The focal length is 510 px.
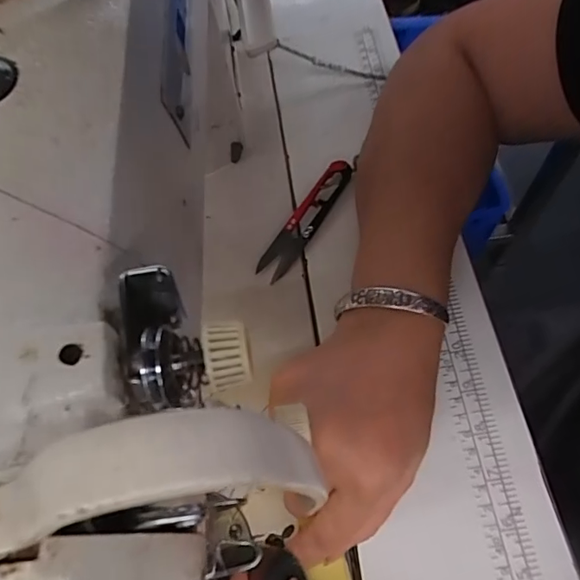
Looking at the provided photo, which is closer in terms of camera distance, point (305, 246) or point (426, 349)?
point (426, 349)

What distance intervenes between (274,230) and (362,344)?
0.447ft

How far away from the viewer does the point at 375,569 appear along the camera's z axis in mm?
272

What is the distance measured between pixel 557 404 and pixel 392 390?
27.1 cm

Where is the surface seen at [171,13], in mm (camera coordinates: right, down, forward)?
(-42, -98, 179)

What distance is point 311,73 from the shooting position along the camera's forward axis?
0.429 metres

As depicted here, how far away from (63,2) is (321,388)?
18.2 centimetres

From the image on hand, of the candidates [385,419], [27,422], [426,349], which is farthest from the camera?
[426,349]

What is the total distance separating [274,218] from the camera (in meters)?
0.373

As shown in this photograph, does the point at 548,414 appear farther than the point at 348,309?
Yes

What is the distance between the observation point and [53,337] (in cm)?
9.6

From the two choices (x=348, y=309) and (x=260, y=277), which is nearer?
(x=348, y=309)

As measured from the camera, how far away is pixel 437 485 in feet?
0.942

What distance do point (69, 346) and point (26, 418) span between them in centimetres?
1.4

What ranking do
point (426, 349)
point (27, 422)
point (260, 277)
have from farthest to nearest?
point (260, 277)
point (426, 349)
point (27, 422)

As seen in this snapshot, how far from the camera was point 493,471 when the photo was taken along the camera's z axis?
288mm

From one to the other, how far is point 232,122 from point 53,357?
30.9 centimetres

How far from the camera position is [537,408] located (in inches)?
17.37

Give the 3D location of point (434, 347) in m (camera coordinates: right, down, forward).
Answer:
(0.076, 0.030, 0.268)

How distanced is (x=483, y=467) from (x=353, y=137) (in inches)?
10.29

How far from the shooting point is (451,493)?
0.934 ft

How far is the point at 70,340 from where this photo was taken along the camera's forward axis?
0.096m

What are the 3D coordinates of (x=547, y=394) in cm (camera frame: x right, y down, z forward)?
(22.5, 9.1, 44.4)
